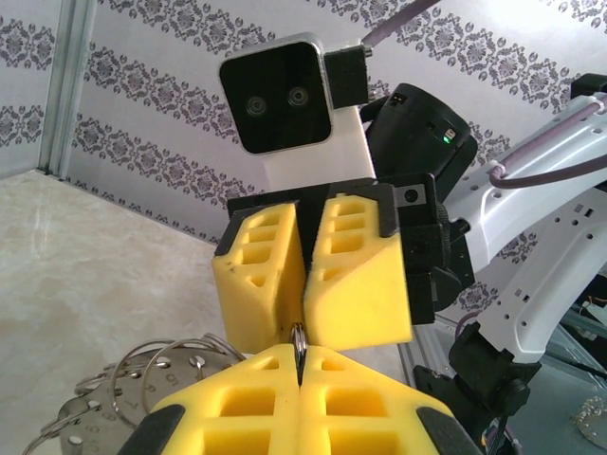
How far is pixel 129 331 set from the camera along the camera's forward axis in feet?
1.395

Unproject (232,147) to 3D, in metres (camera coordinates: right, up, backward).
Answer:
(-0.122, 0.158, -0.707)

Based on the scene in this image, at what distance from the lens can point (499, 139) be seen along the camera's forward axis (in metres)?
0.660

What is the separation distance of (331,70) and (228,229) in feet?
0.253

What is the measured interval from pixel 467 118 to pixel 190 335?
1.882ft

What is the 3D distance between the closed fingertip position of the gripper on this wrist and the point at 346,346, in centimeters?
1.4

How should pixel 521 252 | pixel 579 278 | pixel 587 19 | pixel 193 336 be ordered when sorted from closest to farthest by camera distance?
pixel 579 278, pixel 193 336, pixel 587 19, pixel 521 252

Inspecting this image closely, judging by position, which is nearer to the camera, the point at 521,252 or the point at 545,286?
the point at 545,286

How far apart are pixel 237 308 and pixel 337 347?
3.2cm

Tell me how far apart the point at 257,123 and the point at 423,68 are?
0.574m

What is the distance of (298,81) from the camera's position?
0.491 ft

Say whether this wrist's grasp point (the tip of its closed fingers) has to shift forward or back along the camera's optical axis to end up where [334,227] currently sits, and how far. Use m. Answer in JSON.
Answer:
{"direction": "forward", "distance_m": 0.032}

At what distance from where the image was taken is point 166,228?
666 mm

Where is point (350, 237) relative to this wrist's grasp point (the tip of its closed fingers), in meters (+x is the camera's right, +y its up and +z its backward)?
(0.016, 0.032, -0.023)

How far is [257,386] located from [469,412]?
0.474m

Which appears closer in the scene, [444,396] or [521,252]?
[444,396]

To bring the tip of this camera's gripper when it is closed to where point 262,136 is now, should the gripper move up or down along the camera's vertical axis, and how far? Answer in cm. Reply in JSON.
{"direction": "up", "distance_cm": 7.5}

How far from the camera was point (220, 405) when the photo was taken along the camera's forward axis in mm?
69

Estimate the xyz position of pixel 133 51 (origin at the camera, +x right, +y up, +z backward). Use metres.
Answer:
(-0.295, 0.322, -0.665)

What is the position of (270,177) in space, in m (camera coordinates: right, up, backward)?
(-0.012, 0.024, -0.172)

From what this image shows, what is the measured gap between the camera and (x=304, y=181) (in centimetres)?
17.3

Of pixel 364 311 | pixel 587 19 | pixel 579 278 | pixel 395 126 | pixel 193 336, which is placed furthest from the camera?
pixel 587 19

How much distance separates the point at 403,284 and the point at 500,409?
416 millimetres

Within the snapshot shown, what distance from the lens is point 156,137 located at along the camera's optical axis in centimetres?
71.5

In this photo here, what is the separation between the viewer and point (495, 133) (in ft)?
2.155

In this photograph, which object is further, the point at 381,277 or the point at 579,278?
the point at 579,278

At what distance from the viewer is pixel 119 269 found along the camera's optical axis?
0.513 meters
